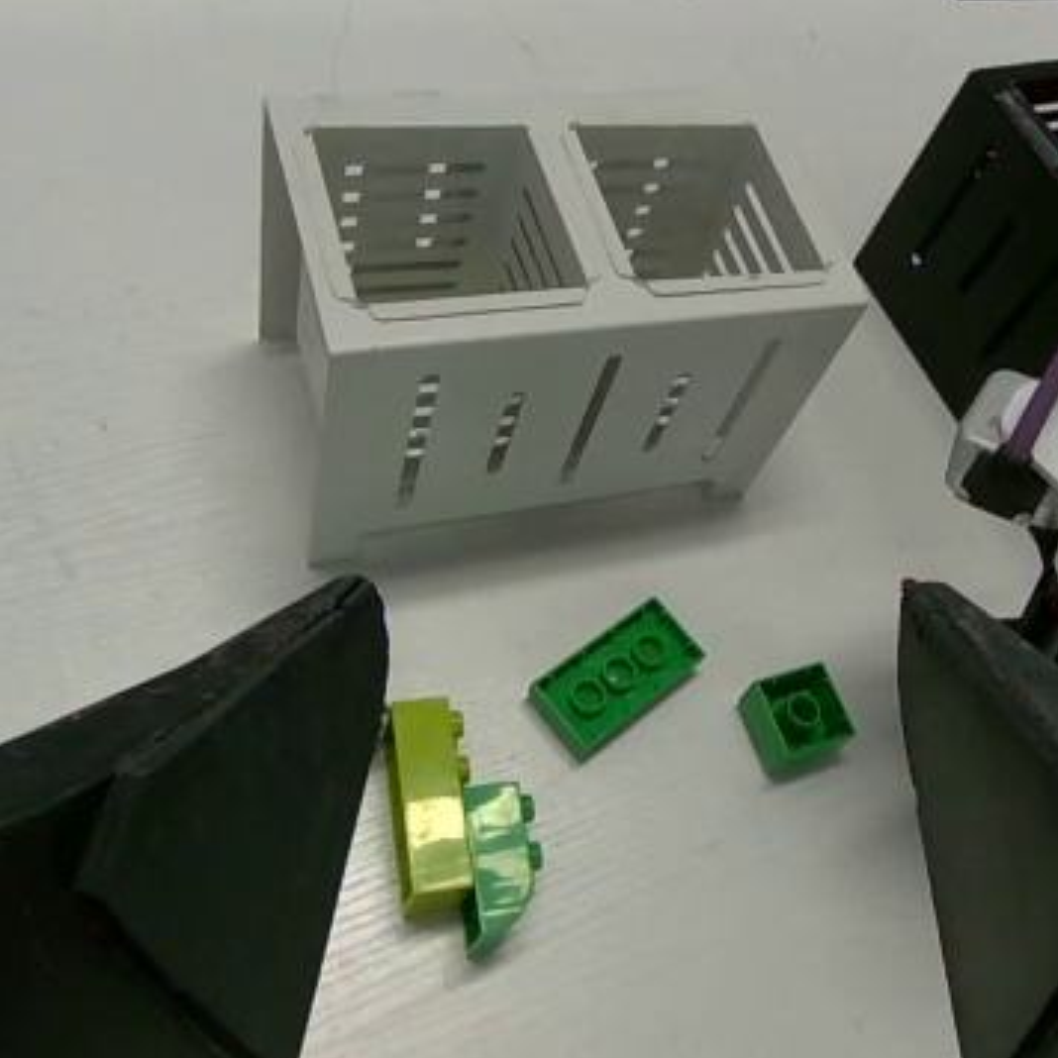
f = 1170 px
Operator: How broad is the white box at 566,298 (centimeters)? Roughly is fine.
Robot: 15 centimeters
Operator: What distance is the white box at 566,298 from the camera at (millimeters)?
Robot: 370 millimeters
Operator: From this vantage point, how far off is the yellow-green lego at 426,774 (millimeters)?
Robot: 377 millimeters
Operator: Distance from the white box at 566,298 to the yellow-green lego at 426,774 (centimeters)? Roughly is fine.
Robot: 16 centimeters
